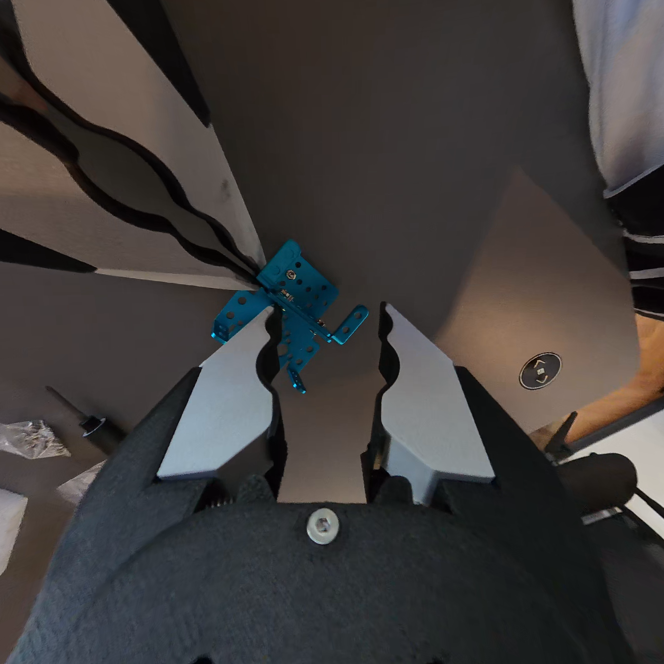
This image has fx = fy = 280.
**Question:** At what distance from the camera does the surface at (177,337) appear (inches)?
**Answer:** 7.1

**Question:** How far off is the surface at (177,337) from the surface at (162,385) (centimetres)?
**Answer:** 4.1

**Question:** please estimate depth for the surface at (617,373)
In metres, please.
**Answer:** 0.234

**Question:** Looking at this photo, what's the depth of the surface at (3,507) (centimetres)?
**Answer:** 21.2

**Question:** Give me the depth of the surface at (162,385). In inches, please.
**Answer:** 7.6

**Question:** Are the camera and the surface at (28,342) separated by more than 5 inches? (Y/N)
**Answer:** Y.

